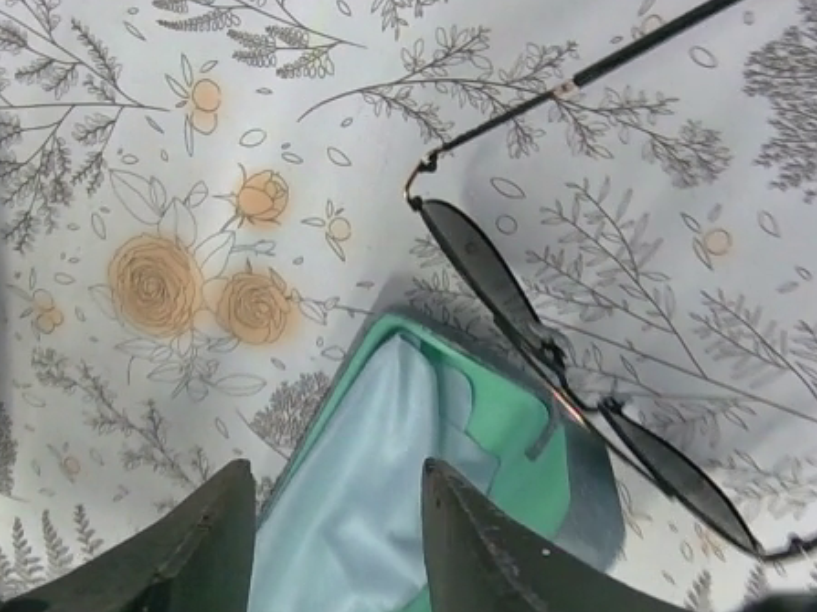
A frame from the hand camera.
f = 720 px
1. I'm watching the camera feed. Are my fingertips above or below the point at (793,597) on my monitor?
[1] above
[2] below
1
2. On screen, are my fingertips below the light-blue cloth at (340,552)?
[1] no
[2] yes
1
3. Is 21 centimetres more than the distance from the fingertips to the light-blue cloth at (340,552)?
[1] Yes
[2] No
1
